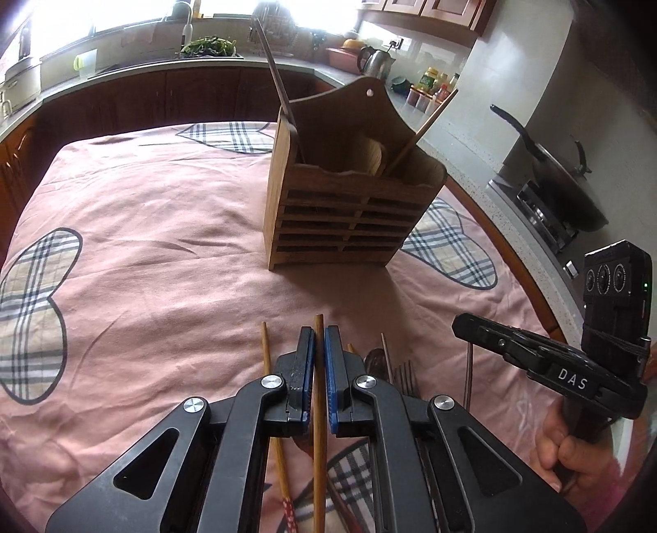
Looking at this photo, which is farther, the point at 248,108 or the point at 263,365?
the point at 248,108

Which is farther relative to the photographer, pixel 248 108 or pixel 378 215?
pixel 248 108

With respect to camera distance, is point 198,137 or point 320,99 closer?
point 320,99

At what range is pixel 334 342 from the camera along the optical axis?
0.105 m

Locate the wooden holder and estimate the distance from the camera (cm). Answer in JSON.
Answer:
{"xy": [349, 213], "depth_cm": 21.2}

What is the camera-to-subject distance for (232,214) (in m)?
0.277

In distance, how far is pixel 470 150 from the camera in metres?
0.703

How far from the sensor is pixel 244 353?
7.43 inches

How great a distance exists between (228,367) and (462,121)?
101.9 centimetres

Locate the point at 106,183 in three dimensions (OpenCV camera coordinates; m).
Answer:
(-0.298, -0.122, 0.253)

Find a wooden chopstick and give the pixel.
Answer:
[318,410]

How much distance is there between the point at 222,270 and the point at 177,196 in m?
0.130

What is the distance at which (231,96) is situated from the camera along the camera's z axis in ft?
3.145

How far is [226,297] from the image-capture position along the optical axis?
213 mm

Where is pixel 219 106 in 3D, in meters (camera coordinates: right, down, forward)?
(-0.469, -0.787, 0.980)

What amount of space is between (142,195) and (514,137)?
0.958 metres

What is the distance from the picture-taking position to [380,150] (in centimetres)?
17.3

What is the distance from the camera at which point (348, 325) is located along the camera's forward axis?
0.746 ft

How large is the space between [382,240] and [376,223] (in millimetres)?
31
